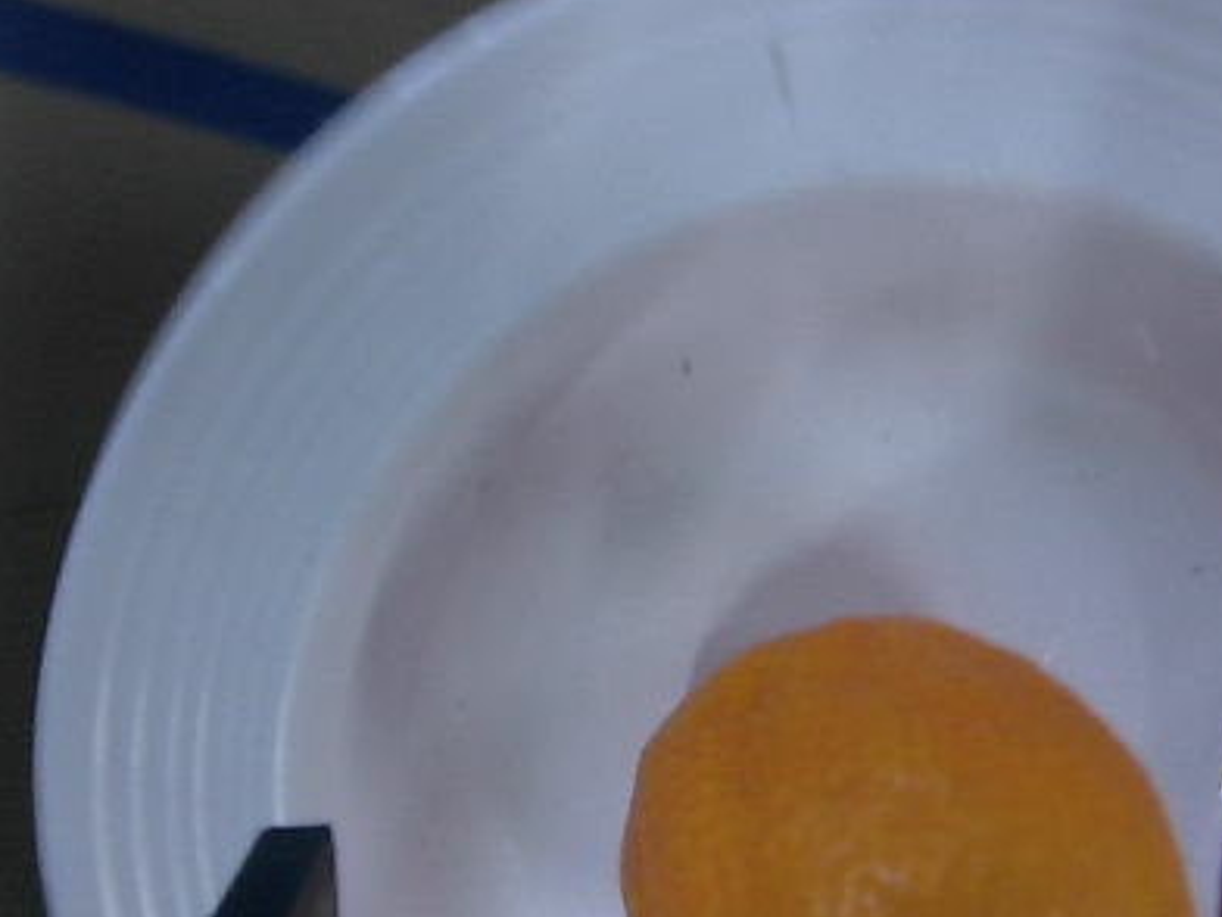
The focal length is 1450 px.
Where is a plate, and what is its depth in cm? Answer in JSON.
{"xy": [250, 581], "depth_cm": 18.6}
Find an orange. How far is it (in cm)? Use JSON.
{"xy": [918, 890], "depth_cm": 16.1}
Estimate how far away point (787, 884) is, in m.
0.167
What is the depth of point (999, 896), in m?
0.161
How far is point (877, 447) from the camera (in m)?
0.209
